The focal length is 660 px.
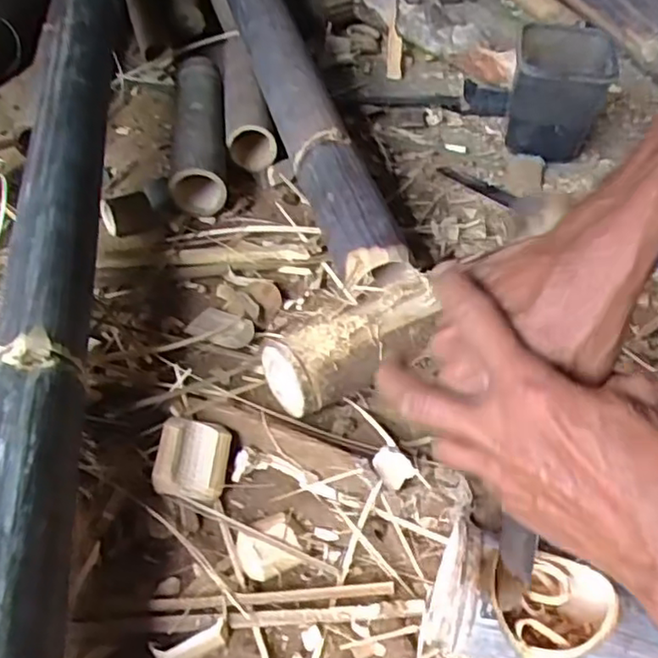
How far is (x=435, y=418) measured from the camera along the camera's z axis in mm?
328

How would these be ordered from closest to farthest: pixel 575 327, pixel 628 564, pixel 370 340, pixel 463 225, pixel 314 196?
1. pixel 628 564
2. pixel 575 327
3. pixel 370 340
4. pixel 314 196
5. pixel 463 225

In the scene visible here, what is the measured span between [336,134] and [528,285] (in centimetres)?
37.0

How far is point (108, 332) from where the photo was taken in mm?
552

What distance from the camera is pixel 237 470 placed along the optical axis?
0.474 meters

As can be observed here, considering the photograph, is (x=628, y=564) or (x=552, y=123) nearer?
(x=628, y=564)

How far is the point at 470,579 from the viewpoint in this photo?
1.216 feet

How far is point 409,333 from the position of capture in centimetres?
51.9

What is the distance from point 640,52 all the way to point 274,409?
32.35 inches

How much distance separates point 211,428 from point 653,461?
30.3 centimetres

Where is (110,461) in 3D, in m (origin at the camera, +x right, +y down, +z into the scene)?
(-0.155, 0.094, 0.469)

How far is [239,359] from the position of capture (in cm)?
54.8

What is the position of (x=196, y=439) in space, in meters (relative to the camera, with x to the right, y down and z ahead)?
(-0.094, 0.079, 0.472)

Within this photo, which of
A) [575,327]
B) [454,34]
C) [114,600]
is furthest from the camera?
[454,34]

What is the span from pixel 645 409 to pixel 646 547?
2.26 inches

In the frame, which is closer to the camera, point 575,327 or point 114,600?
point 575,327

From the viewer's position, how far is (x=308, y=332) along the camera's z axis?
0.490 m

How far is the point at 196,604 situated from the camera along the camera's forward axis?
1.335ft

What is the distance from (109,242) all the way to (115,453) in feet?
0.807

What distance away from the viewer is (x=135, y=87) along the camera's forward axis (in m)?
0.844

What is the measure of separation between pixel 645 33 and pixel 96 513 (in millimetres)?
962

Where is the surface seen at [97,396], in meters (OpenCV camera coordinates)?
(-0.169, 0.049, 0.484)

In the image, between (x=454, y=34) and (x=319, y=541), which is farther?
(x=454, y=34)
